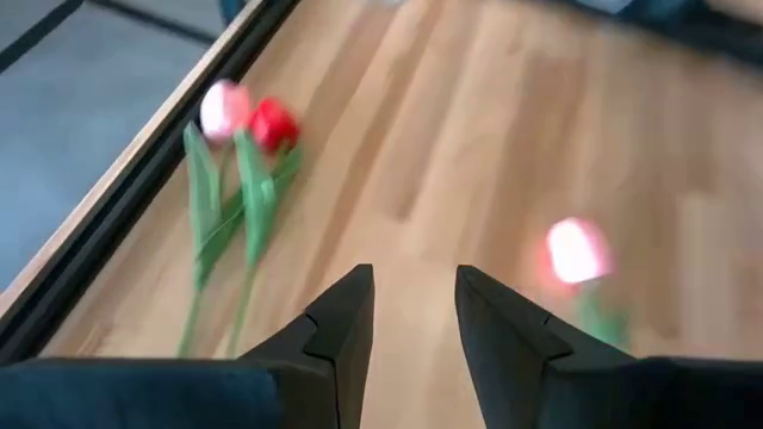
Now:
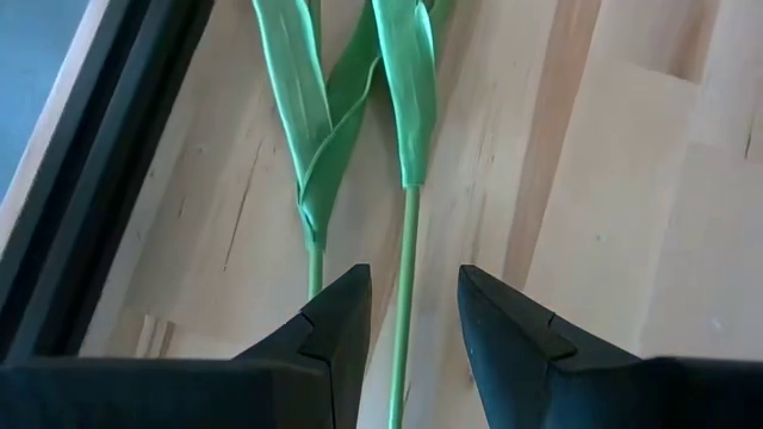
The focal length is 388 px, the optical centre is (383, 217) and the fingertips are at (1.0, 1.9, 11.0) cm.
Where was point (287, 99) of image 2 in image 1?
[198, 213]
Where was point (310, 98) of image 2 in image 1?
[209, 214]
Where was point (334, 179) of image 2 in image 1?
[215, 254]
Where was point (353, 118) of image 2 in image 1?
[231, 223]
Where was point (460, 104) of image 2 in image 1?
[286, 228]
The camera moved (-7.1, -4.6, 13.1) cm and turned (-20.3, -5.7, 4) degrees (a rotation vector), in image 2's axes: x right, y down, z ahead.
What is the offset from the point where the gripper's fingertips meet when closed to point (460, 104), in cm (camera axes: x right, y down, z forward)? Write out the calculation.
Same point in image 1: (286, 228)
Lens distortion: small
Corrected for the turn = (286, 228) rotated by (20.3, 5.7, -4) degrees = (319, 93)
Disparity in x = 319 - 460 = -141 px
Pixels from centre = 319 - 383 = -64 px
Depth = (focal length × move right - pixels from centre × move ahead) / disparity = (388 × (-7.1) - (-64) × 13.1) / (-141) = (-2754.8 - (-838.4)) / (-141) = -1916.4 / (-141) = 13.6 cm
Right of the camera = (x - centre x) × depth / focal length = (460 - 383) × 13.6 / 388 = 2.7 cm
Down from the camera = (y - centre y) × depth / focal length = (104 - 217) × 13.6 / 388 = -4.0 cm
Offset = (right, down, depth) - fingertips = (2.7, -4.0, 13.6) - (1.0, 1.9, 11.0) = (1.7, -5.9, 2.6) cm
Would closing now pinch that exact spot? no
